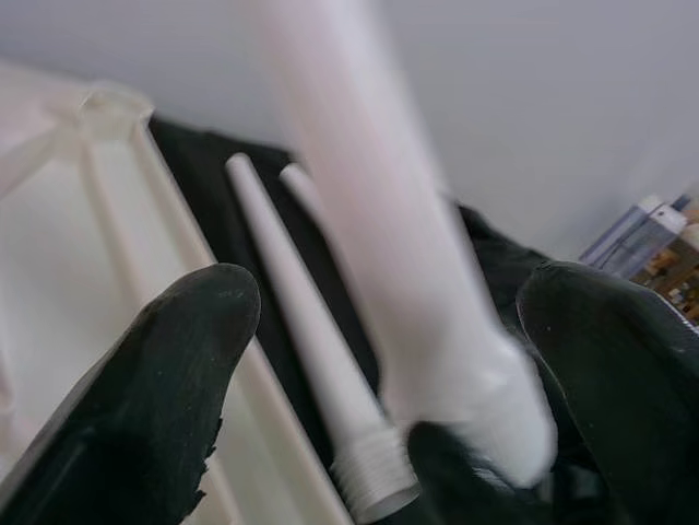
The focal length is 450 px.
> What's the distance to pixel [218, 346] from the camera position (centimeters)? Round it. Spell it out.
eight centimetres
> Please tell me the depth of pixel [625, 410] as seen from the camera. [centimeters] Round it. Spell it out.
seven centimetres
> In this image, which is closer: pixel [630, 503] or pixel [241, 341]?
pixel [630, 503]
> Give me the direct distance from pixel [241, 341] to pixel [648, 365]. [centimeters] Round it. Spell it out.
seven centimetres
